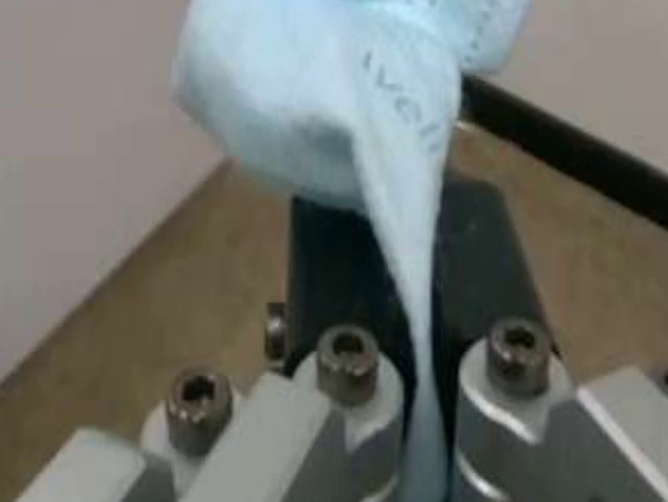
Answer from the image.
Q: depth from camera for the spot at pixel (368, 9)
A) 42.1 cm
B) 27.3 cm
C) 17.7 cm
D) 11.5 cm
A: D
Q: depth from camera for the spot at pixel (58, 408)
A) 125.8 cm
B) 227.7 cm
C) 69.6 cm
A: C
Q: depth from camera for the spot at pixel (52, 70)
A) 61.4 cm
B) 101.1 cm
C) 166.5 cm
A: A
